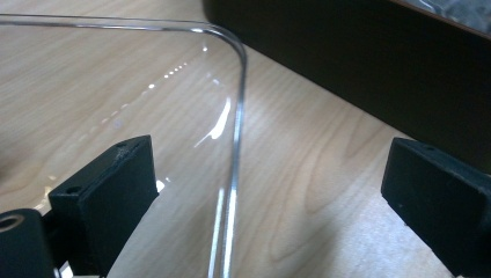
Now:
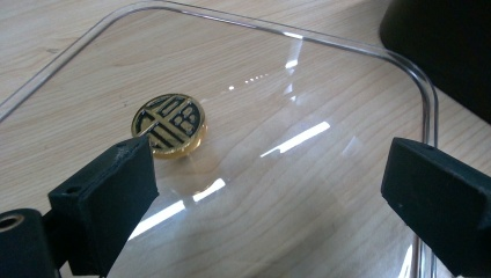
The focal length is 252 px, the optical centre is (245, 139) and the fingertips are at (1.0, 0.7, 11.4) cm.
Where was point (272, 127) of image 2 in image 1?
[94, 124]
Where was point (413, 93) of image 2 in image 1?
[230, 58]
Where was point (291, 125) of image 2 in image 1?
[111, 117]
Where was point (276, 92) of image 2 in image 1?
[98, 86]
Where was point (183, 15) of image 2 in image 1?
out of view
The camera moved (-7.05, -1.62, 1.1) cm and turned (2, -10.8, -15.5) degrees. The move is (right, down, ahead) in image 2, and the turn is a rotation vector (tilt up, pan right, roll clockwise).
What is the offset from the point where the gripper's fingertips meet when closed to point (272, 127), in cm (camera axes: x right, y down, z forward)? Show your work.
In image 1: (94, 124)
Lens distortion: small
Corrected for the turn = (94, 124) rotated by (-2, 10.8, 15.5) degrees = (160, 103)
Disparity in x = 160 − 272 = -112 px
Pixels from centre = 160 − 245 = -85 px
Depth = (focal length × move right − pixels from centre × move ahead) ÷ disparity = (252 × (-7.05) − (-85) × 1.1) ÷ (-112) = (-1776.6 − (-93.5)) ÷ (-112) = -1683.1 ÷ (-112) = 15.0 cm
Right of the camera = (x − centre x) × depth ÷ focal length = (272 − 245) × 15.0 ÷ 252 = 1.6 cm
Down from the camera = (y − centre y) × depth ÷ focal length = (127 − 139) × 15.0 ÷ 252 = -0.7 cm
From the fingertips = (right, down, depth) − fingertips = (1.6, -0.7, 15.0) − (1.0, 0.7, 11.4) = (0.6, -1.4, 3.6) cm
Would the fingertips close on that exact spot? no
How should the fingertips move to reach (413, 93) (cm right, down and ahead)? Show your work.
In image 1: (230, 58)
Lens distortion: small
Corrected for the turn = (230, 58) rotated by (-2, 10.8, 15.5) degrees = (298, 72)
Disparity in x = 298 − 413 = -115 px
Pixels from centre = 298 − 245 = 53 px
Depth = (focal length × move right − pixels from centre × move ahead) ÷ disparity = (252 × (-7.05) − 53 × 1.1) ÷ (-115) = (-1776.6 − 58.3) ÷ (-115) = -1834.9 ÷ (-115) = 16.0 cm
Right of the camera ≈ 10.8 cm
Down from the camera ≈ -3.0 cm
From the fingertips = (right, down, depth) − fingertips = (10.8, -3.0, 16.0) − (1.0, 0.7, 11.4) = (9.8, -3.7, 4.6) cm
Would the fingertips close on that exact spot? no
